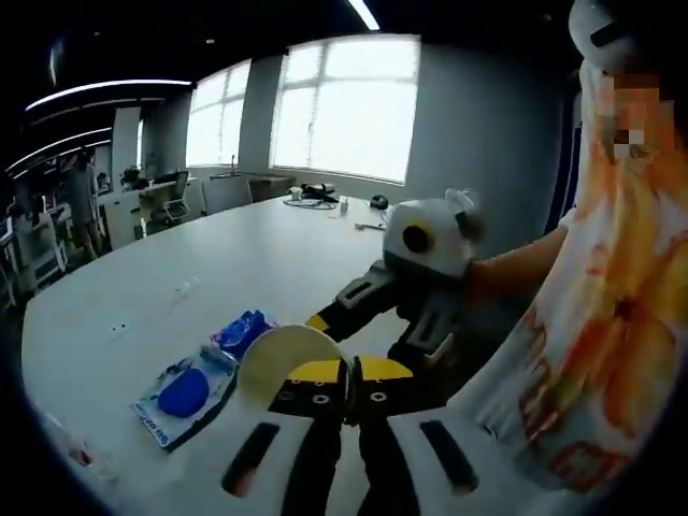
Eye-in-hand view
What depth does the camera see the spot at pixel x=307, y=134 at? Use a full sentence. From the viewpoint of this photo, the spot at pixel x=307, y=134 is 244 cm away.
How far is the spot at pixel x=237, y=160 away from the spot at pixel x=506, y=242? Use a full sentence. The segment joining the spot at pixel x=237, y=160 and the spot at pixel x=506, y=242 has a length of 370 cm.
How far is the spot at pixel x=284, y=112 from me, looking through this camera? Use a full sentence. The camera is separated from the spot at pixel x=284, y=112 by 242 cm.
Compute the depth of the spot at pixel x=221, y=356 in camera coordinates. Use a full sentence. The camera depth at the spot at pixel x=221, y=356 is 32 cm.
